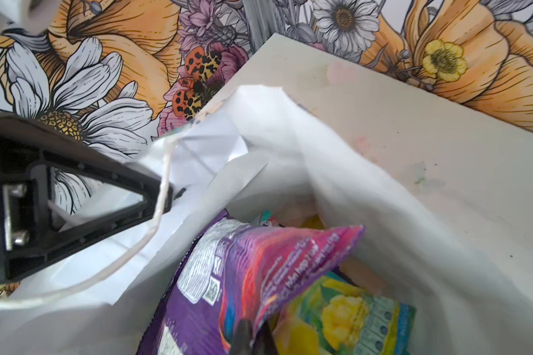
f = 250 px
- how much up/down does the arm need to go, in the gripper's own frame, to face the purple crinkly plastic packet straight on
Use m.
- up: 0.010 meters
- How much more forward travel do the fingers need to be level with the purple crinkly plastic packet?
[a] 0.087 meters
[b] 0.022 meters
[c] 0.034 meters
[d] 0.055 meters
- [b]
